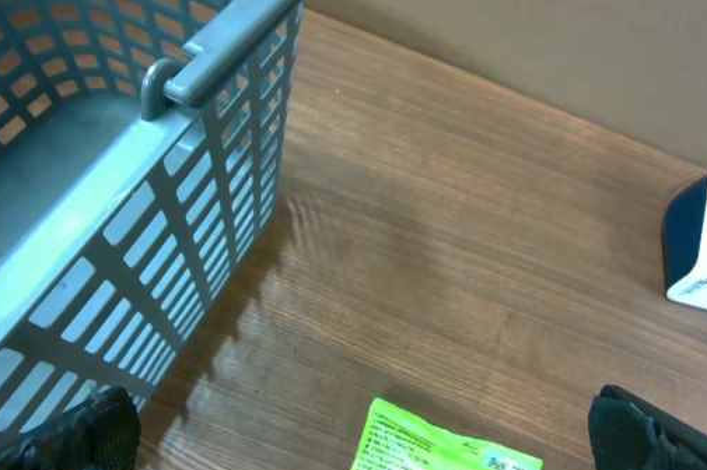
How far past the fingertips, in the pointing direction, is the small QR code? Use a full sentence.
Counting only the direction the gripper points, the small QR code is ahead of the jaw tips by 174 millimeters.
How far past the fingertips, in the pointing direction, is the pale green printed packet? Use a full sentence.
Counting only the direction the gripper points, the pale green printed packet is ahead of the jaw tips by 166 millimeters.
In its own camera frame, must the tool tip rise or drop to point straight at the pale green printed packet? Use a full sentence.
From the wrist cam's viewpoint, getting the tool on the pale green printed packet means going down.
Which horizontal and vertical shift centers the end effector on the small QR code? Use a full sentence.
To line the gripper up with the small QR code, it should move 106 millimeters to the right and 235 millimeters down.
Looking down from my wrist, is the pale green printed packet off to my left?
no
